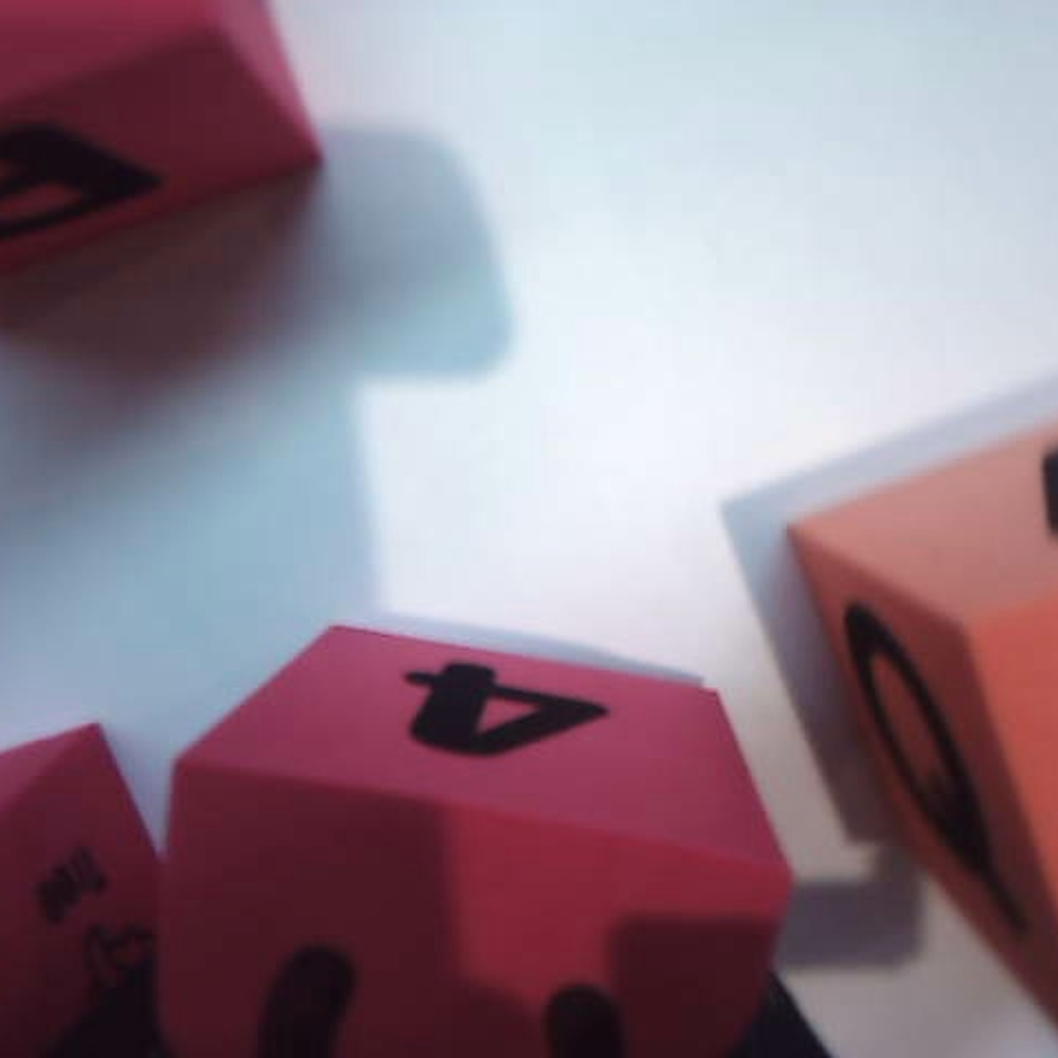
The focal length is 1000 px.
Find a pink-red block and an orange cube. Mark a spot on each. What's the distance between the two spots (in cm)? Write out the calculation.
Pink-red block: pixel (444, 849), depth ≈ 7.8 cm
Orange cube: pixel (1032, 605), depth ≈ 7.8 cm
Difference in the image plane ≈ 5.0 cm
Depth difference = 7.8 - 7.8 = 0.0 cm
Straight-line distance = √(difference in the image plane² + depth difference²) = √(5.0² + 0.0²) = 5.0 cm
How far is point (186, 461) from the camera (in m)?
0.120
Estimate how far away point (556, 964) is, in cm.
7.9
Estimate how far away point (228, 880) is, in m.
0.078
